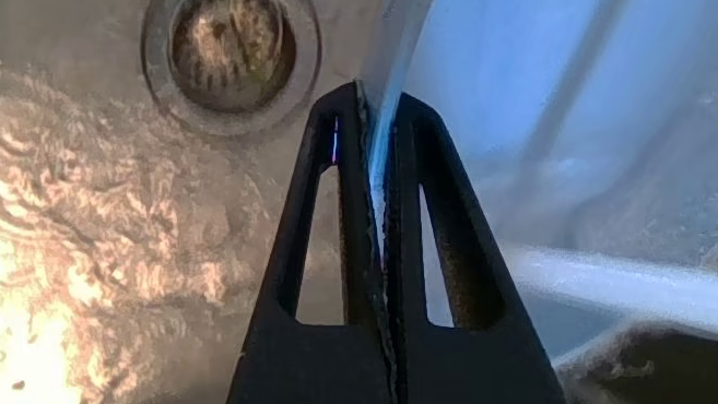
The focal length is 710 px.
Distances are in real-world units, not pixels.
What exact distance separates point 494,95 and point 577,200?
0.154 ft

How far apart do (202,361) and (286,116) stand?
17.2 cm

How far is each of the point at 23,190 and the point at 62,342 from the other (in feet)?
0.317

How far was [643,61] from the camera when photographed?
0.190m

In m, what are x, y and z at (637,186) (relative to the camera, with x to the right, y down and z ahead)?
(0.077, -0.005, 0.206)

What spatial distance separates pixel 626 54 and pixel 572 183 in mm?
36

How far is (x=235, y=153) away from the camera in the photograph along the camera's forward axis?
1.504ft

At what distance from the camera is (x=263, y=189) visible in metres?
0.472

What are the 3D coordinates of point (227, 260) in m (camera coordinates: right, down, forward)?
(-0.087, 0.038, 0.469)

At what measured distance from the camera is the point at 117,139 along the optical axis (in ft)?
1.377

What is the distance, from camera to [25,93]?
38.9 cm

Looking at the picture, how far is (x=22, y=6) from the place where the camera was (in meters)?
0.379

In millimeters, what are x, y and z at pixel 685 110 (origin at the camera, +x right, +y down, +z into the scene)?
(91, -26, 206)

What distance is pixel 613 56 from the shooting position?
0.184 metres

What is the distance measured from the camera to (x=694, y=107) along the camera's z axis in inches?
8.14

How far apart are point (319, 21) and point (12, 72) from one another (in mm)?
197

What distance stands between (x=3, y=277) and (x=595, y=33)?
35.8cm

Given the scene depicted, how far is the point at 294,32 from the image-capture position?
0.463m
